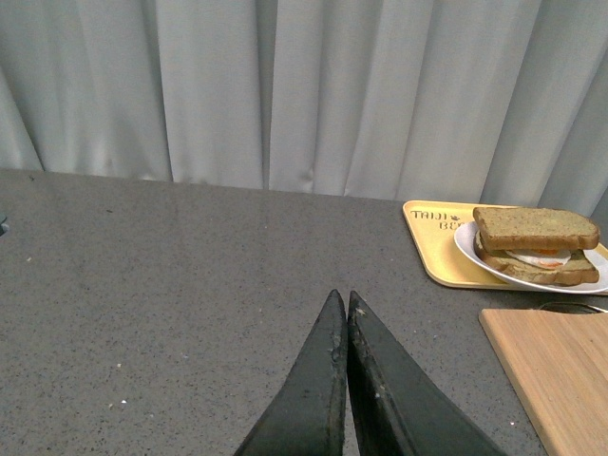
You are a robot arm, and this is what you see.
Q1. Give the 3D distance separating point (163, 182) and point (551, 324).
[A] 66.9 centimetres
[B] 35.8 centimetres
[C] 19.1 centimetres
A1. [A]

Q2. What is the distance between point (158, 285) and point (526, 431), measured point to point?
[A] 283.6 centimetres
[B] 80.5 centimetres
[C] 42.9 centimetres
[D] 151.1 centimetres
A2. [C]

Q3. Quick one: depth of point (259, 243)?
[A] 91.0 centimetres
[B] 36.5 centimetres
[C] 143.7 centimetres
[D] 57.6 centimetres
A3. [D]

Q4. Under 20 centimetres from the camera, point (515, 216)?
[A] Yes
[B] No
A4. [B]

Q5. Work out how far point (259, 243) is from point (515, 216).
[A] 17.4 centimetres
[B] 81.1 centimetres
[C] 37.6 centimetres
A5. [C]

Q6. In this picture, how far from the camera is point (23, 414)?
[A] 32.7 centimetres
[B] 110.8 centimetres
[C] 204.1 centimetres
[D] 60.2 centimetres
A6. [A]

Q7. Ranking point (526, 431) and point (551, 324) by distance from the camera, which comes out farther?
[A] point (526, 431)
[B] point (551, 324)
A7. [B]

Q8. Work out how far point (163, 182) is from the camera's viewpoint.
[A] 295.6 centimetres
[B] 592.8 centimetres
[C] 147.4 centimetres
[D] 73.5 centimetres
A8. [D]

